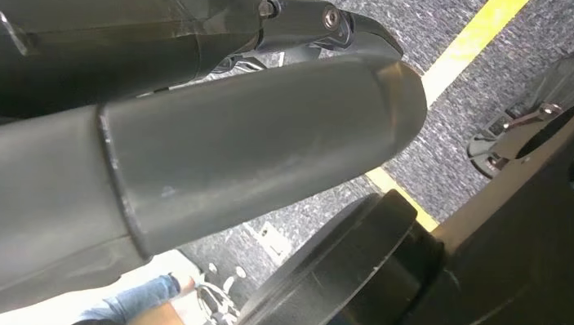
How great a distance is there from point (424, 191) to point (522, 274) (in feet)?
1.98

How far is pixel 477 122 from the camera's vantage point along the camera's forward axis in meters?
0.59

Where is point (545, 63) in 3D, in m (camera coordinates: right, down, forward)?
(0.380, -0.146, 0.494)

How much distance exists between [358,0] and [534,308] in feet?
2.07

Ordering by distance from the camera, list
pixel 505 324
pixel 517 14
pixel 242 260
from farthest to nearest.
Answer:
pixel 242 260, pixel 517 14, pixel 505 324

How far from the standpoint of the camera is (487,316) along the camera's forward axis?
0.417ft

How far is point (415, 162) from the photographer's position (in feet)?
2.28

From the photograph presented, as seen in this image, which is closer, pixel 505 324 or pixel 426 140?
pixel 505 324

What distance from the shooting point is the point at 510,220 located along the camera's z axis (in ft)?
0.48

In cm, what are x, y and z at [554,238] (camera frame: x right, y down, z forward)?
(11.2, 3.2, 14.2)

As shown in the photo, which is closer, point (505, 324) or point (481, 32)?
point (505, 324)

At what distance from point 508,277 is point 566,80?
0.49 meters

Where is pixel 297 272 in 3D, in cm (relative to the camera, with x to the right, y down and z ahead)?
(0.4, 4.5, 14.5)

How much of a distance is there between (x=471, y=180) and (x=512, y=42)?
0.812ft

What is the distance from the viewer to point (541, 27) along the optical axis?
1.576 ft

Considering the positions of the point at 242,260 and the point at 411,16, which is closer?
the point at 411,16

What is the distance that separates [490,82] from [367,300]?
0.55 metres

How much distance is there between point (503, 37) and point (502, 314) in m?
0.52

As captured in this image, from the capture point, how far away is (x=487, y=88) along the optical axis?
55.9 cm

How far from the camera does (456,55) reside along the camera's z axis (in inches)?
22.40

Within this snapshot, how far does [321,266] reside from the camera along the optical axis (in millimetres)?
139

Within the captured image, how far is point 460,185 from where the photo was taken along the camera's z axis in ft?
2.15

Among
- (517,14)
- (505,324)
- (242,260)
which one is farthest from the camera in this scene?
(242,260)
